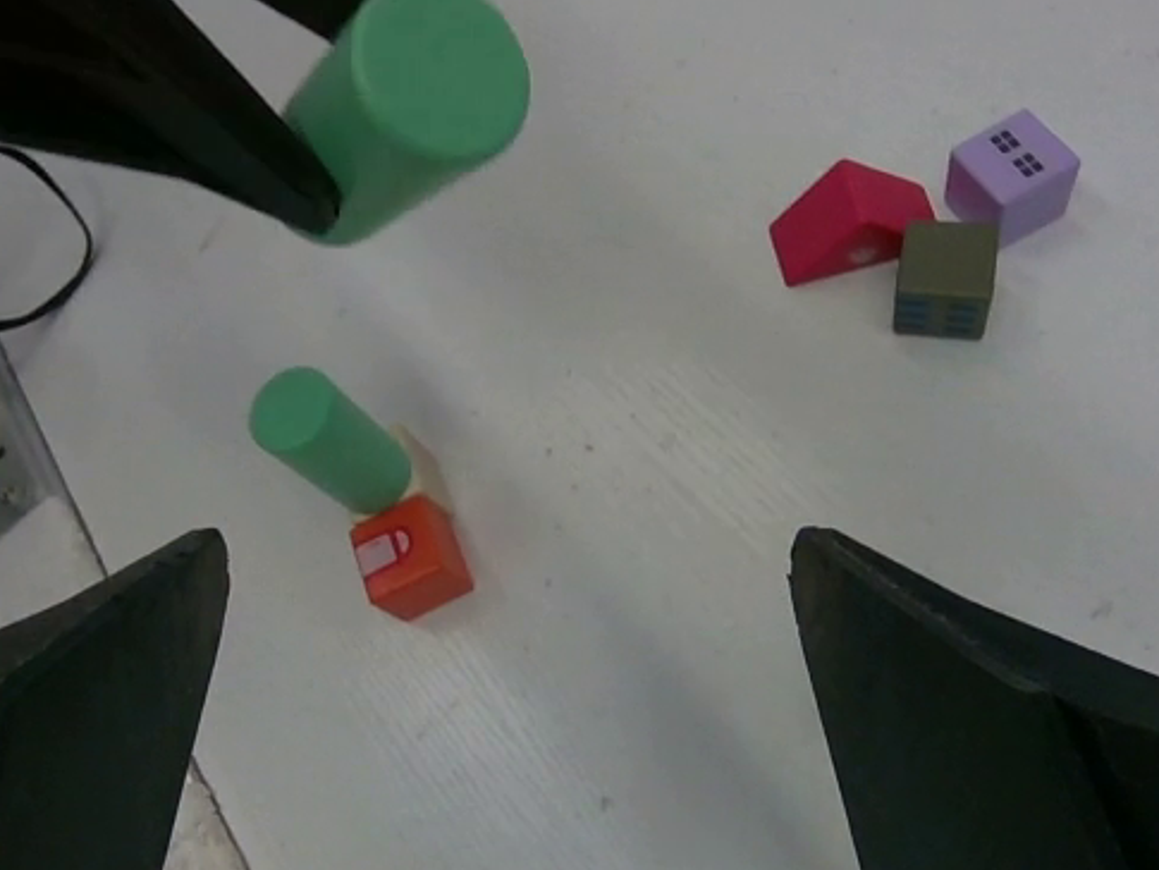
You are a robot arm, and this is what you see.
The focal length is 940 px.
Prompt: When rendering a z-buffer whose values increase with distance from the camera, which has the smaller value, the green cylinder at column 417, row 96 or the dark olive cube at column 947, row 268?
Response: The green cylinder

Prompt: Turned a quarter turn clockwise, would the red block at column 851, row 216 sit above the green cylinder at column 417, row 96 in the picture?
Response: No

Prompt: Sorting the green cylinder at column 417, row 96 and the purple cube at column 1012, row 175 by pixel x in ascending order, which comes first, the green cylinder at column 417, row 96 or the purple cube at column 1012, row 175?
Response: The green cylinder

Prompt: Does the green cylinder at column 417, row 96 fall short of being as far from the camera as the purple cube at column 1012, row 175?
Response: Yes

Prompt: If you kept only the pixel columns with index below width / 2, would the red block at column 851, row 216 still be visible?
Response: No

